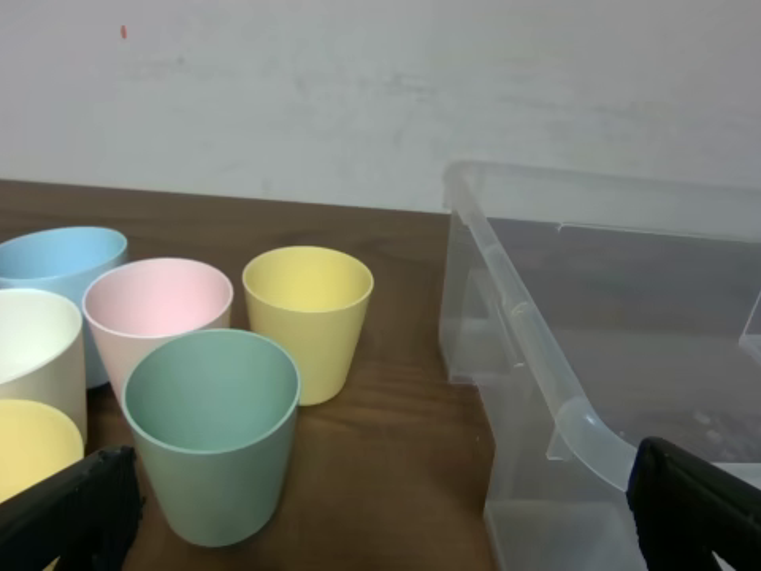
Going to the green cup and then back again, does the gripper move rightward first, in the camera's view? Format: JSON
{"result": "no"}
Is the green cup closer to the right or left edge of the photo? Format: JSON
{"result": "left"}
